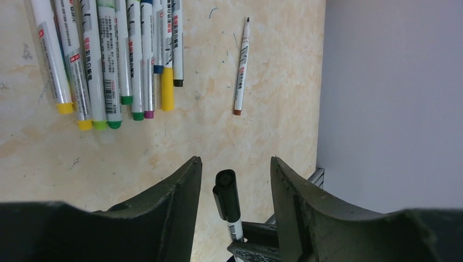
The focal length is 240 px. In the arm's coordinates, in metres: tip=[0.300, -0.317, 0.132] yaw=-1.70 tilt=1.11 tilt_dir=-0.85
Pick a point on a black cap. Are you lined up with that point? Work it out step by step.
Black cap: at (224, 190)
Where the gripper would land if lowered straight down: (134, 141)
Error right in the picture ≈ -0.020 m (measured in the arm's xy plane; from this camera angle, the point appears right of the landing spot)
Error up in the picture ≈ -0.011 m
Picture right, in the arm's axes = (cos(yaw), sin(yaw)) = (cos(-1.70), sin(-1.70)) = (-0.129, -0.992)
Picture up, in the arm's axes = (-sin(yaw), cos(yaw)) = (0.992, -0.129)
Move = error right · picture right + error up · picture up = -0.020 · (-0.129, -0.992) + (-0.011) · (0.992, -0.129) = (-0.008, 0.021) m
New position = tip + move = (0.300, -0.317) + (-0.008, 0.021) = (0.292, -0.296) m
Distance to move = √((-0.008)² + 0.021²) = 0.022 m
Lined up (within 0.02 m)? 0.022 ≥ 0.02, so no
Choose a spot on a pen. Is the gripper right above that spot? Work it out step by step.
Pen: at (77, 76)
Where the gripper would land if lowered straight down: (134, 141)
Error right in the picture ≈ -0.048 m
Error up in the picture ≈ 0.055 m
Picture right, in the arm's axes = (cos(yaw), sin(yaw)) = (cos(-1.70), sin(-1.70)) = (-0.129, -0.992)
Picture up, in the arm's axes = (-sin(yaw), cos(yaw)) = (0.992, -0.129)
Move = error right · picture right + error up · picture up = -0.048 · (-0.129, -0.992) + 0.055 · (0.992, -0.129) = (0.061, 0.041) m
New position = tip + move = (0.300, -0.317) + (0.061, 0.041) = (0.361, -0.276) m
Distance to move = √(0.061² + 0.041²) = 0.073 m
Lined up (within 0.02 m)? 0.073 ≥ 0.02, so no
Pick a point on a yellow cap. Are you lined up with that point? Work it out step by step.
Yellow cap: at (65, 107)
Where the gripper would land if lowered straight down: (134, 141)
Error right in the picture ≈ -0.057 m
Error up in the picture ≈ 0.033 m
Picture right, in the arm's axes = (cos(yaw), sin(yaw)) = (cos(-1.70), sin(-1.70)) = (-0.129, -0.992)
Picture up, in the arm's axes = (-sin(yaw), cos(yaw)) = (0.992, -0.129)
Move = error right · picture right + error up · picture up = -0.057 · (-0.129, -0.992) + 0.033 · (0.992, -0.129) = (0.040, 0.052) m
New position = tip + move = (0.300, -0.317) + (0.040, 0.052) = (0.340, -0.265) m
Distance to move = √(0.040² + 0.052²) = 0.066 m
Lined up (within 0.02 m)? 0.066 ≥ 0.02, so no
